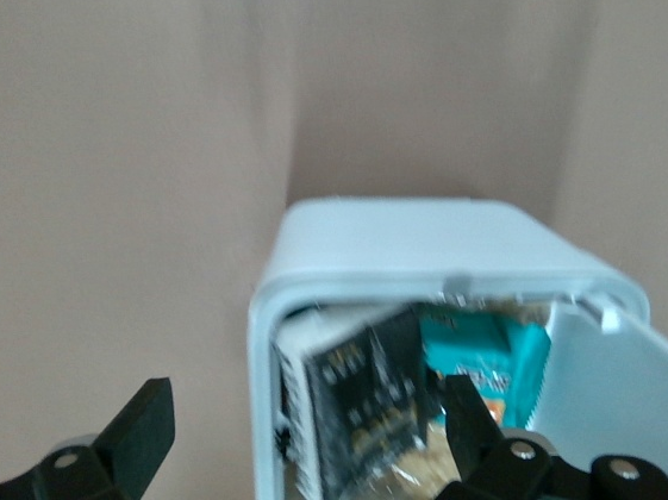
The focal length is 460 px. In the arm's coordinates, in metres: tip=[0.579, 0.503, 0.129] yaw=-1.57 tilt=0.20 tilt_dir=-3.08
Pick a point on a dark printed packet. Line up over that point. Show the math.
Dark printed packet: at (361, 405)
Going straight down, the gripper lands at: (309, 383)
Gap right in the picture ≈ 0.018 m
Gap up in the picture ≈ -0.009 m
Picture right, in the arm's axes = (cos(yaw), sin(yaw)) = (cos(-1.57), sin(-1.57)) = (0.001, -1.000)
Picture up, in the arm's axes = (-sin(yaw), cos(yaw)) = (1.000, 0.001)
Move = gap right × picture right + gap up × picture up = 0.018 × (0.001, -1.000) + (-0.009) × (1.000, 0.001) = (-0.009, -0.018) m
New position = tip + move = (0.579, 0.503) + (-0.009, -0.018) = (0.570, 0.485) m
Distance to move = √((-0.009)² + (-0.018)²) = 0.02012 m
Already lined up (within 0.02 m)? 0.02012 ≥ 0.02, so no
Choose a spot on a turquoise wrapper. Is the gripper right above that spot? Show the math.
Turquoise wrapper: at (486, 363)
Going straight down, the gripper lands at: (309, 383)
Gap right in the picture ≈ 0.071 m
Gap up in the picture ≈ -0.008 m (as if seen from straight overhead; perspective puts the point's pixel above the landing spot)
Picture right, in the arm's axes = (cos(yaw), sin(yaw)) = (cos(-1.57), sin(-1.57)) = (0.001, -1.000)
Picture up, in the arm's axes = (-sin(yaw), cos(yaw)) = (1.000, 0.001)
Move = gap right × picture right + gap up × picture up = 0.071 × (0.001, -1.000) + (-0.008) × (1.000, 0.001) = (-0.008, -0.071) m
New position = tip + move = (0.579, 0.503) + (-0.008, -0.071) = (0.571, 0.432) m
Distance to move = √((-0.008)² + (-0.071)²) = 0.071 m
Lined up (within 0.02 m)? 0.071 ≥ 0.02, so no
